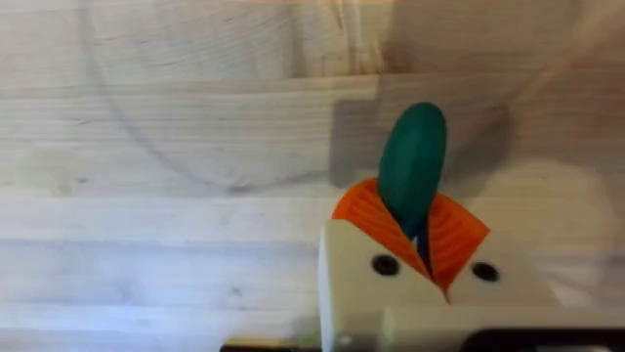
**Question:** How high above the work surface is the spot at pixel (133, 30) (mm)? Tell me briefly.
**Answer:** Measured up from the work surface, the spot at pixel (133, 30) is at 0 millimeters.

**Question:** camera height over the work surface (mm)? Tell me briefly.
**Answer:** The lens's height over the work surface is 217 millimeters.

